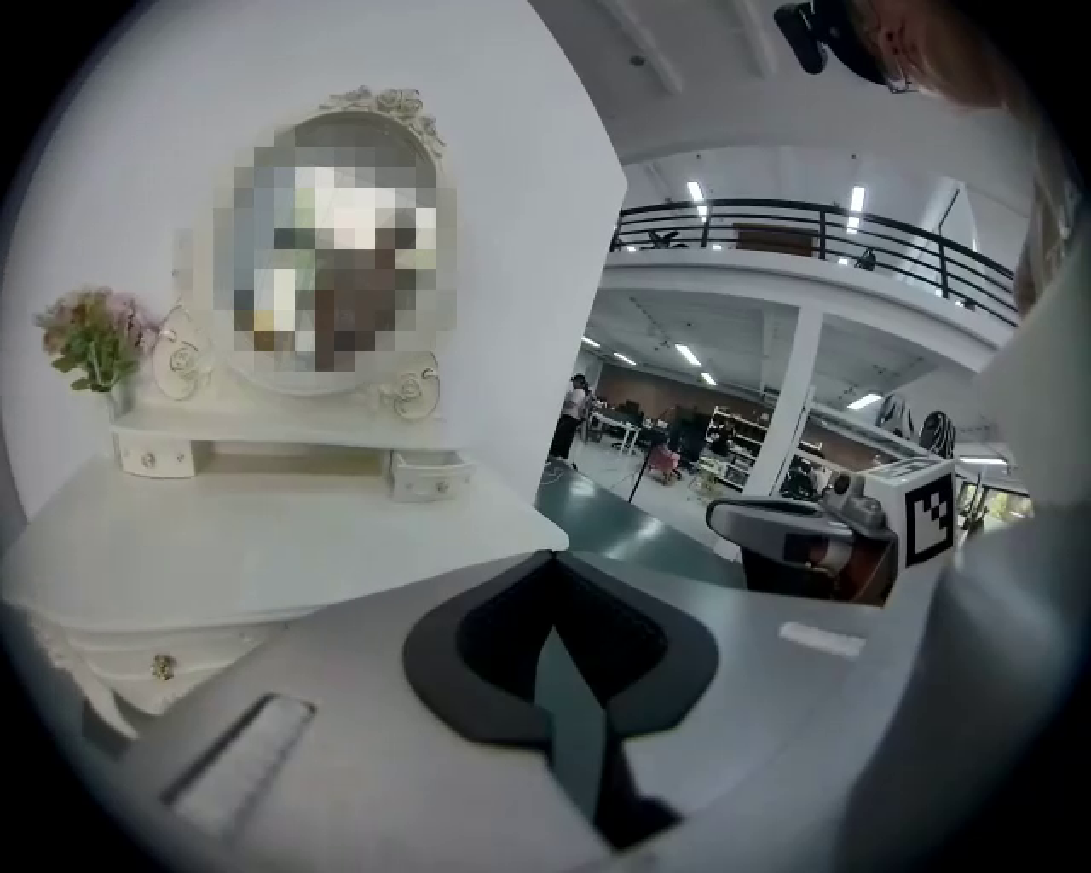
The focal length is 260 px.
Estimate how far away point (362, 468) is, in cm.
48.0
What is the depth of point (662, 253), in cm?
253.0
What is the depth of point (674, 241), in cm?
264.5
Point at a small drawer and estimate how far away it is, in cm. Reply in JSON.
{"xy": [427, 478], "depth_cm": 46.3}
